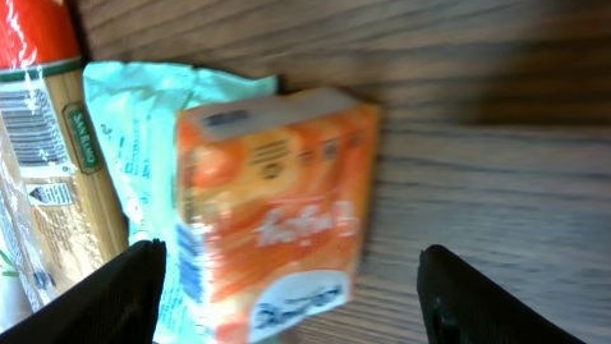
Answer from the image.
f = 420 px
Q1. Thinking about the printed barcode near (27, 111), would the orange packet near (276, 151) need to go farther away from the camera or closer to the camera to end up in the same spot?
[1] closer
[2] farther
A1. [2]

Q2. Does the claw lie to the left of the printed barcode here?
[1] No
[2] Yes
A2. [1]

Q3. Toward the teal packet near (137, 92), does the orange packet near (276, 151) need to move up or down in the image?
[1] down
[2] up
A3. [2]

Q4. With the camera as the reference point, is the orange packet near (276, 151) closer or farther than the teal packet near (137, 92)?
[1] closer
[2] farther
A4. [1]

Q5. In this image, would the teal packet near (137, 92) be right or left of the orange packet near (276, 151)?
[1] left
[2] right
A5. [1]

